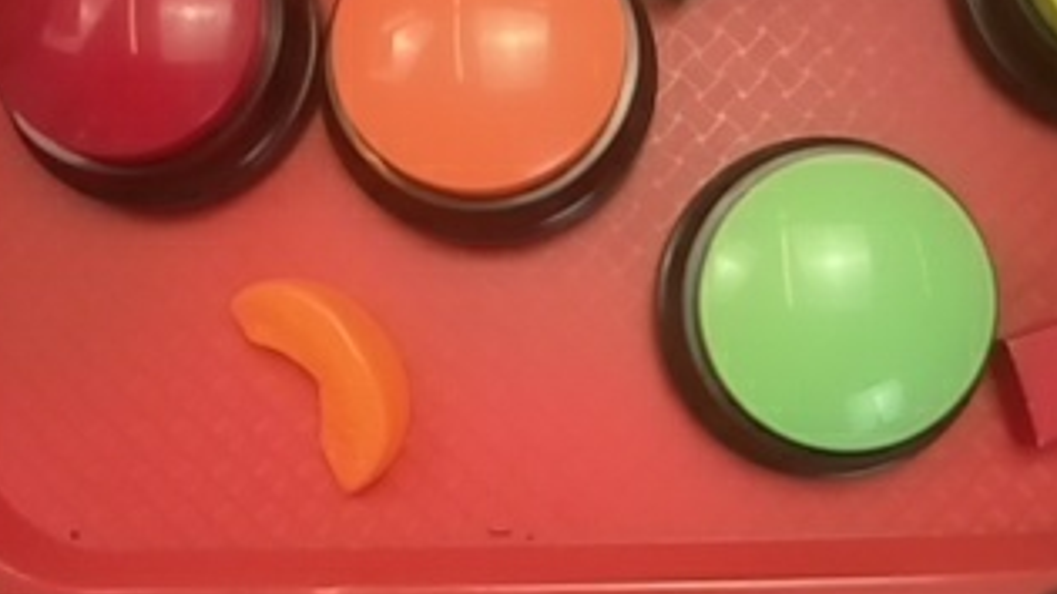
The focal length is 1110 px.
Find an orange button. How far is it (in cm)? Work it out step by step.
Pixel: (484, 65)
Edge pixels: (332, 20), (628, 79)
Size in pixels = √((628 − 332)² + (79 − 20)²) = 302 px
Real size ≈ 7.0 cm
Distance = focal length × real size ÷ size in pixels = 1110 × 7.0 ÷ 302 = 25.7 cm
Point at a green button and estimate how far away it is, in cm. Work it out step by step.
Pixel: (840, 303)
Edge pixels: (847, 145), (847, 454)
Size in pixels = 454 − 145 = 309 px
Real size ≈ 7.3 cm
Distance = focal length × real size ÷ size in pixels = 1110 × 7.3 ÷ 309 = 26.2 cm
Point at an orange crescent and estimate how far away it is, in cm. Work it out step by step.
Pixel: (333, 380)
Edge pixels: (279, 279), (394, 460)
Size in pixels = √((394 − 279)² + (460 − 279)²) = 214 px
Real size ≈ 5.4 cm
Distance = focal length × real size ÷ size in pixels = 1110 × 5.4 ÷ 214 = 28.0 cm
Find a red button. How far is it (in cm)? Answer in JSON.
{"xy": [149, 38], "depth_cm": 25.3}
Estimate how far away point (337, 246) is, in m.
0.29
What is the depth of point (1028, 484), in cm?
29.0
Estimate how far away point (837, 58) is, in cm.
29.3
